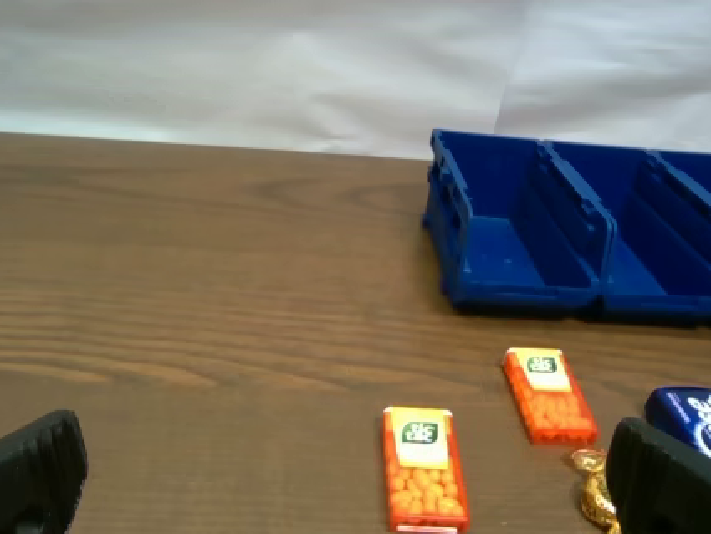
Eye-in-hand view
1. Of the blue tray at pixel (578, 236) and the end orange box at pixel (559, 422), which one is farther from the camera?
The blue tray.
